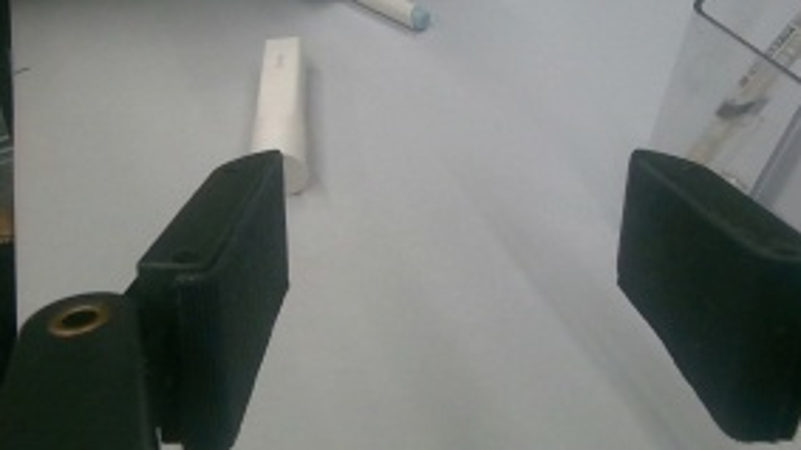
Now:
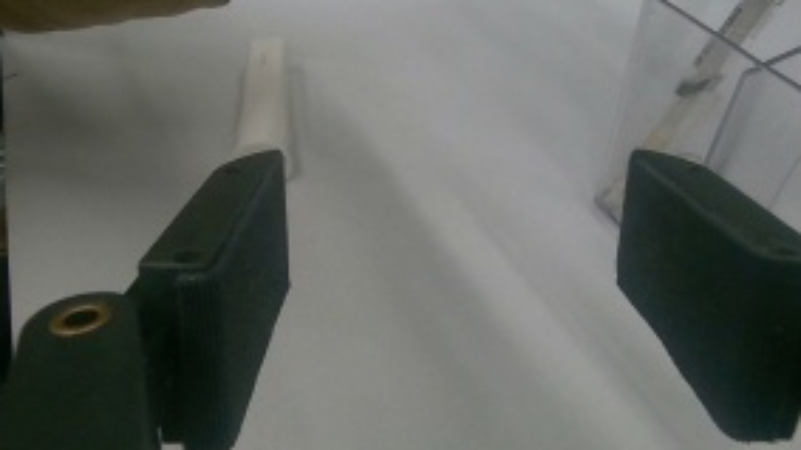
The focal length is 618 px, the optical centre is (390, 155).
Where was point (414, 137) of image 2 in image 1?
[435, 146]
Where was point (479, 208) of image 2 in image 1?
[502, 224]
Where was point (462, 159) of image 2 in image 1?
[485, 172]
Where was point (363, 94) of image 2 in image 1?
[382, 99]
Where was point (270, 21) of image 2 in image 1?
[287, 17]
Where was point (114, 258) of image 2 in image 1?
[122, 267]
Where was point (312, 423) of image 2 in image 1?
out of view
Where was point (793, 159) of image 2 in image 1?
out of view
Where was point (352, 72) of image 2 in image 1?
[371, 74]
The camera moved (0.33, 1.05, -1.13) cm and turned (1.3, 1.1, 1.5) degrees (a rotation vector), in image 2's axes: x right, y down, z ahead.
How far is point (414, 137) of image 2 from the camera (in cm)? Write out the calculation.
In image 1: (435, 146)
Lens distortion: small
With the camera's turn undone = (435, 146) rotated by (-1.3, -1.1, -1.5) degrees = (423, 159)
Parallax in y = 159 - 137 = 22 px
Pixels from centre = 159 - 155 = 4 px
Depth = (focal length * move down - pixels from centre * move ahead) / parallax = (618 * 1.05 - 4 * (-1.13)) / 22 = (648.9 - (-4.52)) / 22 = 653.42 / 22 = 29.7 cm
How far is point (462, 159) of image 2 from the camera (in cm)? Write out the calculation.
In image 1: (485, 172)
Lens distortion: small
With the camera's turn undone = (485, 172) rotated by (-1.3, -1.1, -1.5) degrees = (474, 184)
Parallax in y = 184 - 159 = 25 px
Pixels from centre = 184 - 155 = 29 px
Depth = (focal length * move down - pixels from centre * move ahead) / parallax = (618 * 1.05 - 29 * (-1.13)) / 25 = (648.9 - (-32.77)) / 25 = 681.67 / 25 = 27.3 cm
